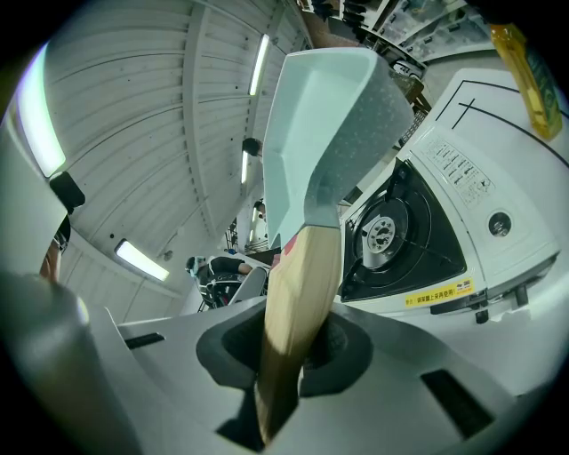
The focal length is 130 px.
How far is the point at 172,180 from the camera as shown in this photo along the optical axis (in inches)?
71.18

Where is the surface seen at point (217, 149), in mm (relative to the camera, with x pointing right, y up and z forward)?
(-1560, 1757, 2598)

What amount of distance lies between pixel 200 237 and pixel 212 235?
0.486 m

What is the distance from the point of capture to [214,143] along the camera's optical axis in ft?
7.927

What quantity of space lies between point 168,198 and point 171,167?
1.779 feet

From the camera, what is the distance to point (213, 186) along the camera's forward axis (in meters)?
3.131

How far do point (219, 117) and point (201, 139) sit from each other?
639mm

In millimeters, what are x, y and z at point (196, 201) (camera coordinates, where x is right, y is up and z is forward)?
(-2036, 588, 2671)

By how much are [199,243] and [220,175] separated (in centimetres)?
200.8

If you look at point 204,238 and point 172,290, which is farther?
point 204,238

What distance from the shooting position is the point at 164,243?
2.093 m

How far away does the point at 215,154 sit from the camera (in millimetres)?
2625

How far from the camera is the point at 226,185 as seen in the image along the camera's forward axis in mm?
3696

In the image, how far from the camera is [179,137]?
4.970 feet

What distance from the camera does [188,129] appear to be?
1507mm
